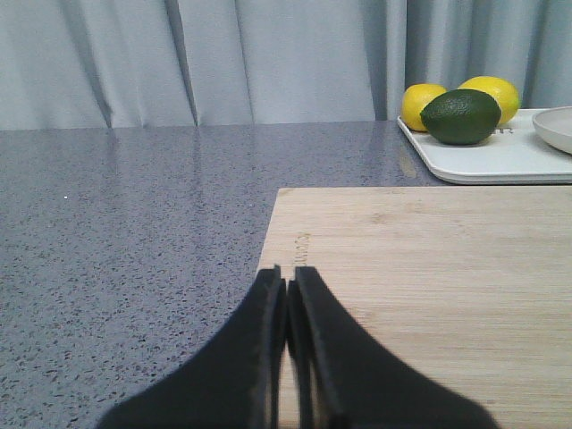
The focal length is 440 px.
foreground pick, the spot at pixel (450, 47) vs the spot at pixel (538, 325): The spot at pixel (538, 325)
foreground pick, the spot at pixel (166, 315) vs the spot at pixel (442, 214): The spot at pixel (166, 315)
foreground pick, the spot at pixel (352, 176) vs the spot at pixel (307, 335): The spot at pixel (307, 335)
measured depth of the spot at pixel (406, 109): 58cm
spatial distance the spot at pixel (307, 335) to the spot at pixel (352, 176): 37cm
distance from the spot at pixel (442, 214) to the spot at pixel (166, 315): 21cm
